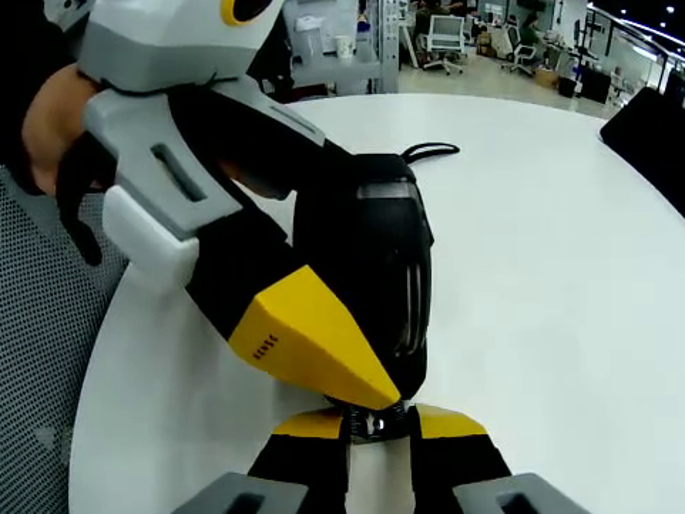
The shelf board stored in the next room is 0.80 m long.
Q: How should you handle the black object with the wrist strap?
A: Grip it firmly and move slowly
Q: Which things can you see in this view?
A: White table, yellow-tipped grippers, black object with strap, office chairs
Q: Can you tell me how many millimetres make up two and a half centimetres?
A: Two and a half centimetres is 25 millimetres.
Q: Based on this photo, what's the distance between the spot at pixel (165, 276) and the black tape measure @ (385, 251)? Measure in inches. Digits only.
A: 2.3
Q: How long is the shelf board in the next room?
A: 0.80 m
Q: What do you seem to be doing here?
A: I seem to be gripping the lower end of a black handheld object while another yellow-tipped gripper holds it.
